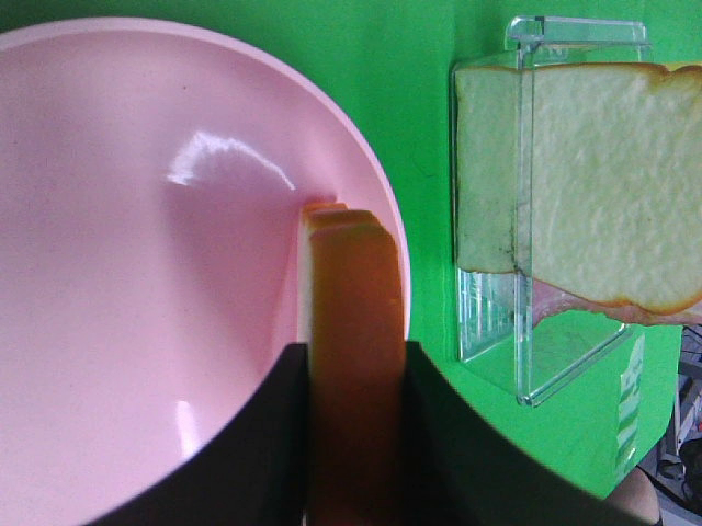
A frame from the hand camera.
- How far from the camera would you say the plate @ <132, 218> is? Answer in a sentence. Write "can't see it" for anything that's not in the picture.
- From where the picture was taken, the plate @ <132, 218> is about 0.181 meters away.
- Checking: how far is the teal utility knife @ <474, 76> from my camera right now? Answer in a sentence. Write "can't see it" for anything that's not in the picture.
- can't see it
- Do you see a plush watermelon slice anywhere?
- No
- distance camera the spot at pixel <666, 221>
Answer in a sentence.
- In camera coordinates, the spot at pixel <666, 221> has a depth of 0.209 meters.
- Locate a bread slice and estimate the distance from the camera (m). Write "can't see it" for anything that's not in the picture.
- <352, 284>, 0.096 meters
